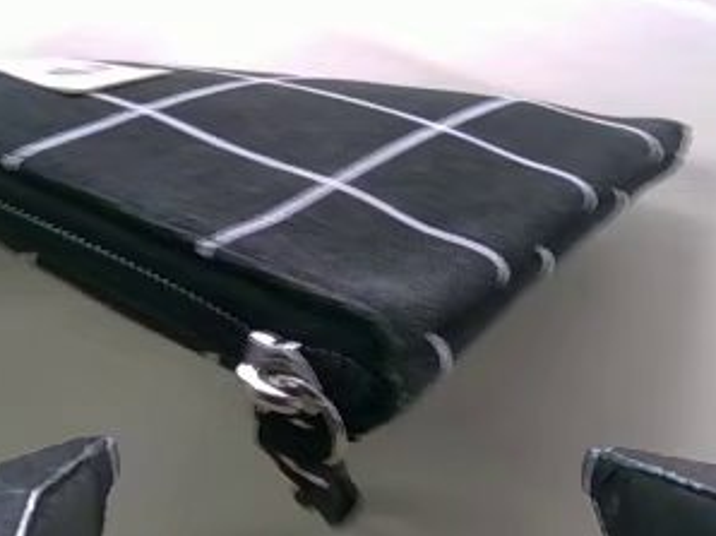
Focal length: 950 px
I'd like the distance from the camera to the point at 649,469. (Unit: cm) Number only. 9.1
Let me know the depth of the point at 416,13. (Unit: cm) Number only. 25.7
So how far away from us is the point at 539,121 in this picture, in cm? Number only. 18.3
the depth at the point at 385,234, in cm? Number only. 13.2
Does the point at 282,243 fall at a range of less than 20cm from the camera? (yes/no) Yes.
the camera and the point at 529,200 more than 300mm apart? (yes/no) No.
